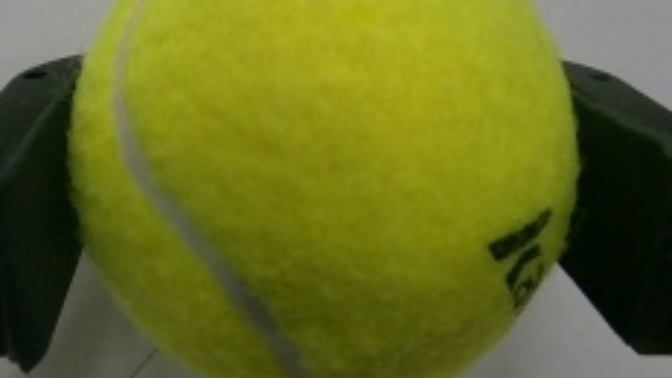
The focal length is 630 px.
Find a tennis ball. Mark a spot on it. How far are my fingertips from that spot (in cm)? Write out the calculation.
Where the fingertips would meet: pixel (295, 126), depth ≈ 10.8 cm
Tennis ball: pixel (324, 129), depth ≈ 5.8 cm
Ahead = object depth - fingertip depth = 5.8 - 10.8 = -5.0 cm
Right of the fingertips ≈ 0.1 cm
Down from the fingertips ≈ 0.2 cm
Total distance = √(ahead² + right² + down²) = √((-5.0)² + 0.1² + 0.2²) = 5.0 cm
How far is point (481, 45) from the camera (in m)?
0.062
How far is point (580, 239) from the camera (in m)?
0.092
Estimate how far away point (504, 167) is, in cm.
6.2
